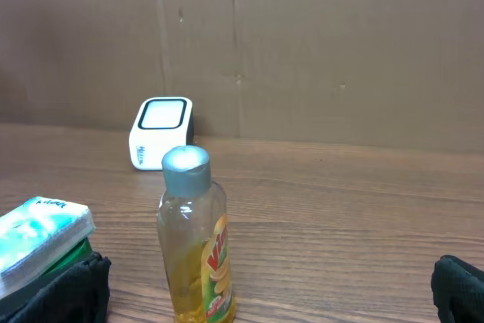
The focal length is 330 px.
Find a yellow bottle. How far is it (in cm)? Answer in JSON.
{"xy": [191, 217], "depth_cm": 21.5}
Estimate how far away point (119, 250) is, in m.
0.36
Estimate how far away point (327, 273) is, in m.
0.33
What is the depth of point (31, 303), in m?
0.07
